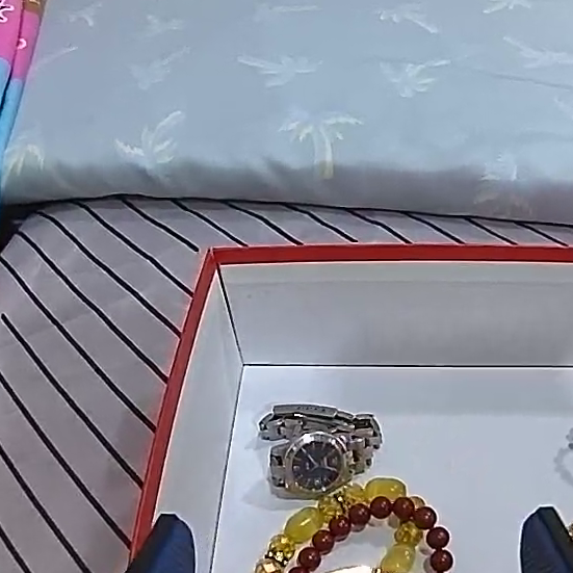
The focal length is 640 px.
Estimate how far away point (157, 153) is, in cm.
31.0
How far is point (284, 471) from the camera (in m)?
0.220
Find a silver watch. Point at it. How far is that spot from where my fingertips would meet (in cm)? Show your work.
Where the fingertips would meet: pixel (351, 518), depth ≈ 13.1 cm
Silver watch: pixel (320, 448), depth ≈ 22.0 cm
Forward = object depth − fingertip depth = 22.0 − 13.1 = 8.9 cm
Right of the fingertips ≈ -1.1 cm
Down from the fingertips ≈ -0.1 cm
Straight-line distance = √(forward² + right² + down²) = √(8.9² + (-1.1)² + (-0.1)²) = 9.0 cm
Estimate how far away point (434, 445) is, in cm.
23.9
